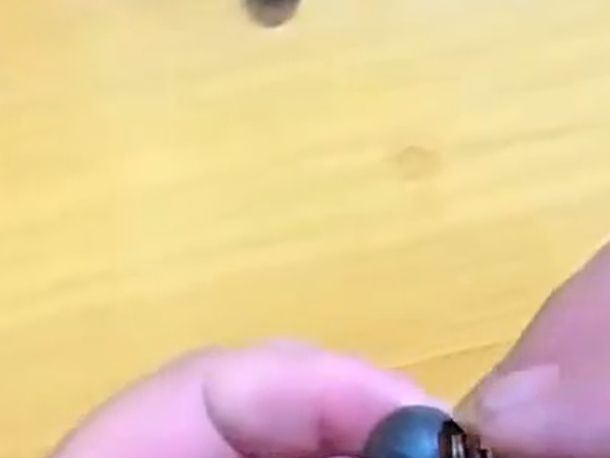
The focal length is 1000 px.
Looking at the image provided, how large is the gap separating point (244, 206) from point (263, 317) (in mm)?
32

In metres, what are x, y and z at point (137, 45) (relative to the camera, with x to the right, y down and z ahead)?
(-0.047, -0.051, 0.280)

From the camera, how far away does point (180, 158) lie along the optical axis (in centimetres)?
28.2

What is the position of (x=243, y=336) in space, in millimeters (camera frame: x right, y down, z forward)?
(-18, 31, 284)

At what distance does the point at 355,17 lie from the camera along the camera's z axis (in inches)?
11.03

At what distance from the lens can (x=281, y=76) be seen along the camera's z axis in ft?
0.919

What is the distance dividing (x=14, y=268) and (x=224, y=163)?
2.61 inches

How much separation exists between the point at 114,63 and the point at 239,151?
42 mm

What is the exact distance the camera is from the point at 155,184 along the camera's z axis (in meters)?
0.282

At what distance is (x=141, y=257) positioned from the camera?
0.284 metres

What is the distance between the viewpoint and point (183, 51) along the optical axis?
0.280m

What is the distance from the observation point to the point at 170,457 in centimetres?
15.7

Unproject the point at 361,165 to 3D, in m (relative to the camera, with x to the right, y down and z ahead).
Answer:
(0.016, -0.018, 0.282)

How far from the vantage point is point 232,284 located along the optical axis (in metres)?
0.283

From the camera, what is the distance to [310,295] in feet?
0.925

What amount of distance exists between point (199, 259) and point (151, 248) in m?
0.014

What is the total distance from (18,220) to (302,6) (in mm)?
99
